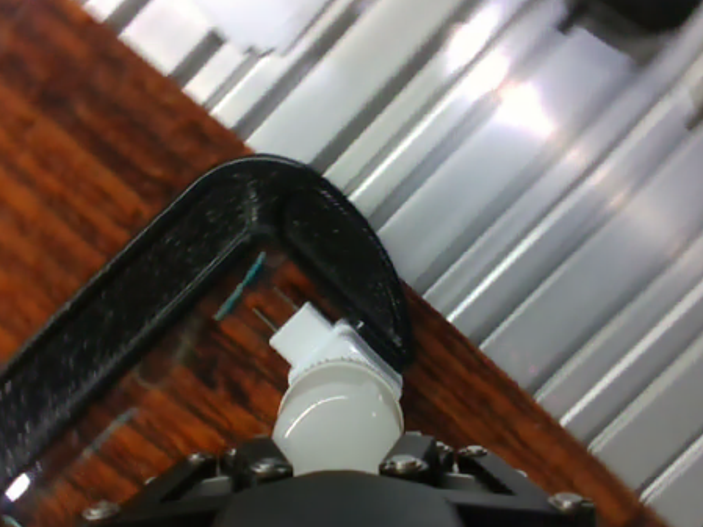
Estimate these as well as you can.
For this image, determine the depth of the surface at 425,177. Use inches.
14.1in
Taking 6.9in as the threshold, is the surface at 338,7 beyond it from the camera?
yep
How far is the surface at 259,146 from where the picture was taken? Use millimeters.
354mm
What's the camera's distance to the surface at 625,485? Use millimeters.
373mm
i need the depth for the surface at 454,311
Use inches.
14.3in
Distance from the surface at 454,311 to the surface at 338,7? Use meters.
0.164m
